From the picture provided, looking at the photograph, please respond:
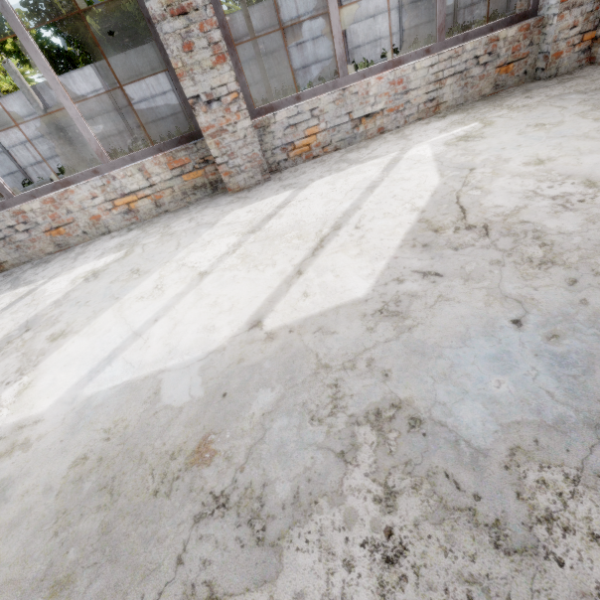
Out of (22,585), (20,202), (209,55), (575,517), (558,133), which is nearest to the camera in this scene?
(575,517)

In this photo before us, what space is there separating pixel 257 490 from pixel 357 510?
0.44m

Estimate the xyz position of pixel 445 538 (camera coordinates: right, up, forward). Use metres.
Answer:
(0.51, -0.84, 1.13)

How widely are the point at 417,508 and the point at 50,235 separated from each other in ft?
17.0

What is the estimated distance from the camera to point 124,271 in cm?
342

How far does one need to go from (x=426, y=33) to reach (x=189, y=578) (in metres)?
21.9

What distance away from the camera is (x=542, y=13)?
3889mm

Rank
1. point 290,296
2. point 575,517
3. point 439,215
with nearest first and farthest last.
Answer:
point 575,517 < point 290,296 < point 439,215

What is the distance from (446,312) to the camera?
6.05 ft

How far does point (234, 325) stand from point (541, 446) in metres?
1.79

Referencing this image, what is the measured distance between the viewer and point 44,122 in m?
14.2

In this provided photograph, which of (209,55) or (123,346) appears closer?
(123,346)

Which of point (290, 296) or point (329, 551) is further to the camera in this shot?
point (290, 296)

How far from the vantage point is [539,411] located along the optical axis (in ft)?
4.39

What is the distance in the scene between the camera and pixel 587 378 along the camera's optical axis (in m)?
1.38

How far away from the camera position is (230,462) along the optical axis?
61.1 inches

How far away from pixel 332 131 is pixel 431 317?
132 inches

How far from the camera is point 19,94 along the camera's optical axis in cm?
1430

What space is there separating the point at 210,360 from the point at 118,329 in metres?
1.08

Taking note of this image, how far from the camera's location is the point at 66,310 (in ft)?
10.3

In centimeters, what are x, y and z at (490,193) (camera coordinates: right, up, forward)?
(158, 89, 261)

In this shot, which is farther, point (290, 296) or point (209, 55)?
point (209, 55)

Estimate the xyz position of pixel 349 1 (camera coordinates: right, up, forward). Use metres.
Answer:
(2.30, 13.89, 14.44)
